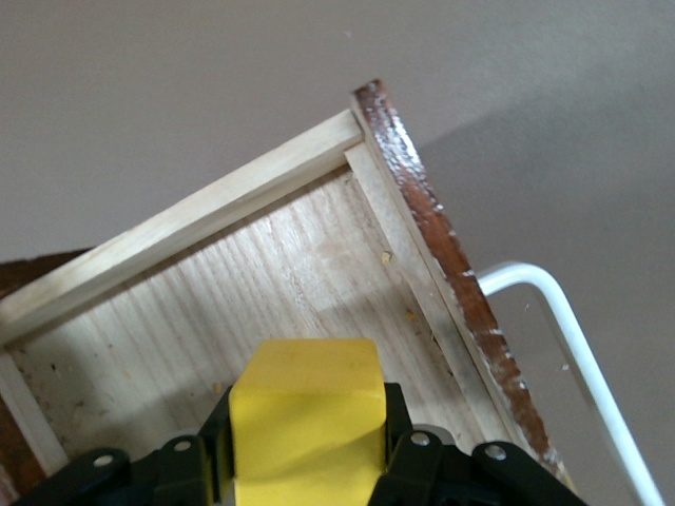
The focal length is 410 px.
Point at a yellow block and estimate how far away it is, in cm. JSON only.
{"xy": [308, 403], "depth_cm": 12.5}
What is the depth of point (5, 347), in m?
0.220
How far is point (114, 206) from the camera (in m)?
0.334
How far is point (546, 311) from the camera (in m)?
0.170
